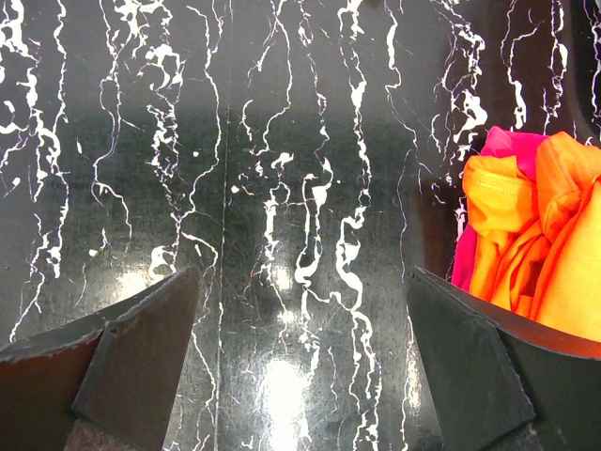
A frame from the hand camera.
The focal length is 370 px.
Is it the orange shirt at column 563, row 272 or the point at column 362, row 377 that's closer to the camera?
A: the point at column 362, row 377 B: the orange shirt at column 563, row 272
B
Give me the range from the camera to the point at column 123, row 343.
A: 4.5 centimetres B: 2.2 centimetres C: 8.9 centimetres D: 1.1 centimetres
C
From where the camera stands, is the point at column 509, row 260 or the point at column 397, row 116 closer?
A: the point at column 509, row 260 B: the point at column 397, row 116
A
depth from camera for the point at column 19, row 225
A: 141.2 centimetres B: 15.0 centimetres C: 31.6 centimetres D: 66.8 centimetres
C
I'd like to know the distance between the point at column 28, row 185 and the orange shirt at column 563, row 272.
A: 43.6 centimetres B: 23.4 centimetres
A
